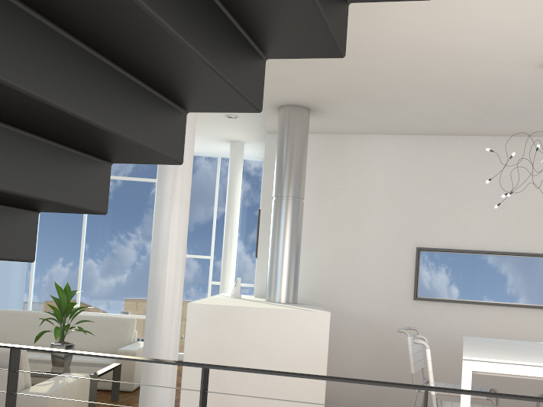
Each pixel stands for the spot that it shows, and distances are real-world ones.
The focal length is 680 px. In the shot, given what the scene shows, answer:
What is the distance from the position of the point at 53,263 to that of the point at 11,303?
67cm

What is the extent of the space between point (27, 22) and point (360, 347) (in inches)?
167

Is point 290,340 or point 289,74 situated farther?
point 289,74

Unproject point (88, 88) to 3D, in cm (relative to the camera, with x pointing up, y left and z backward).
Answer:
(27, 42, -161)

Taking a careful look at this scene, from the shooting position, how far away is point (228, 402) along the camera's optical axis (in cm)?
346

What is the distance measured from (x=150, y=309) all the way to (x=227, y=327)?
2.48 ft

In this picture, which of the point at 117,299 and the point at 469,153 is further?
the point at 117,299

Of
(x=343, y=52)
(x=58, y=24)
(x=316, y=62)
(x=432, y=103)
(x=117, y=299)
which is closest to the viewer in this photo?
(x=58, y=24)

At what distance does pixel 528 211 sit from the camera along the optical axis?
498cm

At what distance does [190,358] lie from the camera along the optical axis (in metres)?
3.48

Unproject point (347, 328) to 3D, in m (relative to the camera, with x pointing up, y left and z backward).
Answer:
(-0.98, -0.60, -5.24)

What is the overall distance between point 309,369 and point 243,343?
374mm

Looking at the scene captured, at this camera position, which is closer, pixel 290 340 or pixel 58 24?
pixel 58 24

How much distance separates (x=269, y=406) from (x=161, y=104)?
2017 mm

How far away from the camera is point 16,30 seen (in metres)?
1.36

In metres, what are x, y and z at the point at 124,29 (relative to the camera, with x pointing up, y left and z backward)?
(0.36, 0.31, -1.47)

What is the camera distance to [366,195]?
5.34 metres

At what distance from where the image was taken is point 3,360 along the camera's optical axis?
349 centimetres

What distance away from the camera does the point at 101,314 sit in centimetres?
788

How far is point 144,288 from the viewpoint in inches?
312

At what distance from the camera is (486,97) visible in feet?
13.6

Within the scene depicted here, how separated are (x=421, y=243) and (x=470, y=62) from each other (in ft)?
6.31

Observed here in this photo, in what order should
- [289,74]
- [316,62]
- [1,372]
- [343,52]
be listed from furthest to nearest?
[289,74] > [316,62] > [1,372] > [343,52]
